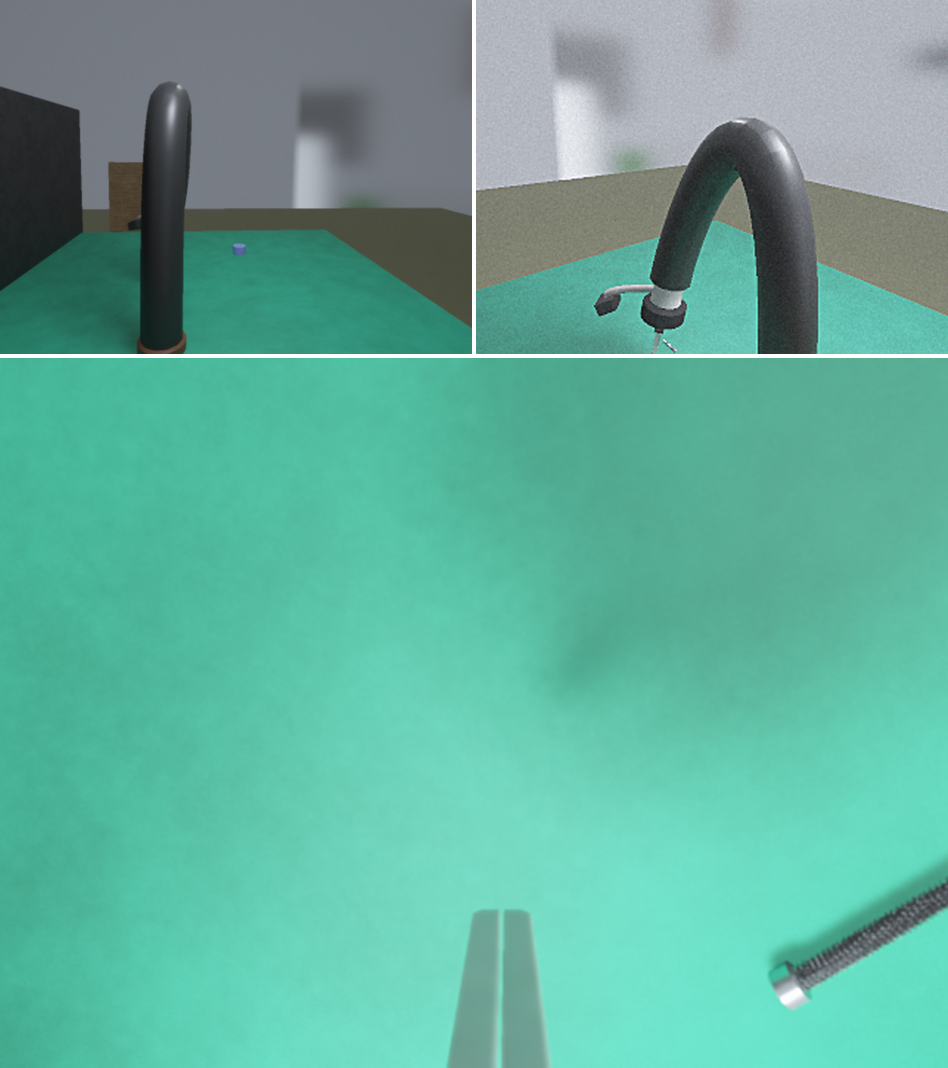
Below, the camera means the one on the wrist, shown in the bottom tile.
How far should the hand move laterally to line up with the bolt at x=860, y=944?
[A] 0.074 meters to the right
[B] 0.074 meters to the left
A
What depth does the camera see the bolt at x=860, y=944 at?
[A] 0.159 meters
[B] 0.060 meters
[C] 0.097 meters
A
